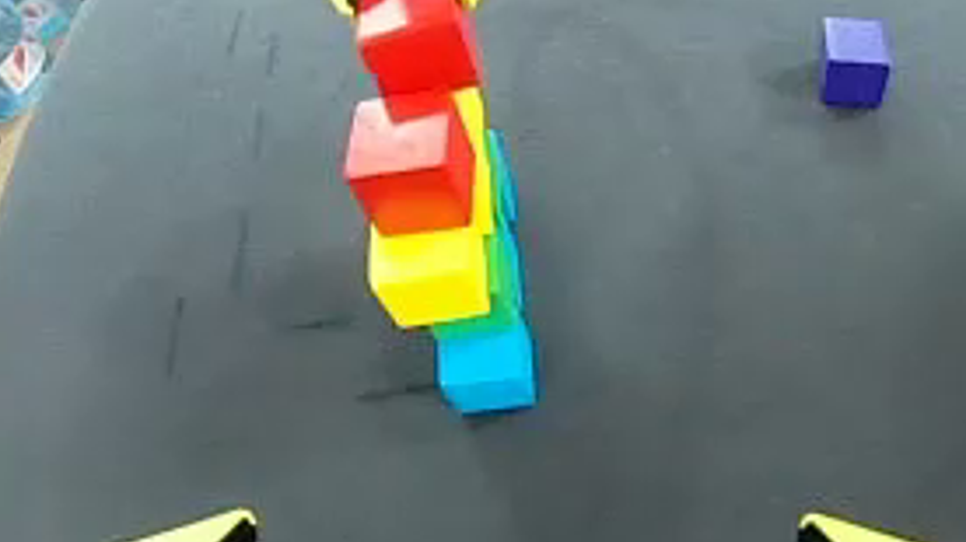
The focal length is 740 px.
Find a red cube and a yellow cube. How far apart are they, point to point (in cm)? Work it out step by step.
Red cube: at (407, 169), depth ≈ 19.9 cm
Yellow cube: at (432, 277), depth ≈ 21.5 cm
Offset across the image ≈ 3.0 cm
Depth offset = 21.5 − 19.9 = 1.6 cm
Straight-line distance = √(offset across the image² + depth offset²) = √(3.0² + 1.6²) = 3.4 cm
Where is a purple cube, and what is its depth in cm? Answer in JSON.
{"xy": [859, 64], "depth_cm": 30.4}
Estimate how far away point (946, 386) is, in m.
0.252
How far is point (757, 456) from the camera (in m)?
0.256
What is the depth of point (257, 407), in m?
0.304
